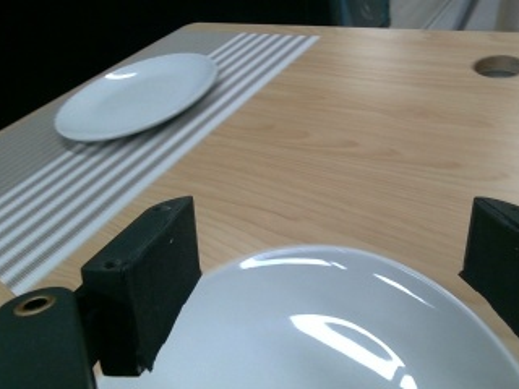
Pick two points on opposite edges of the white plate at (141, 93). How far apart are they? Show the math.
True span ≈ 20.0 cm
Edge pixels: (56, 124), (216, 70)
Apparent span = √((216 - 56)² + (124 - 70)²) = 169 px
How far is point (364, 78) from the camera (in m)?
0.39
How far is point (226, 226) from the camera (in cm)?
26.7
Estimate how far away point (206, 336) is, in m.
0.19
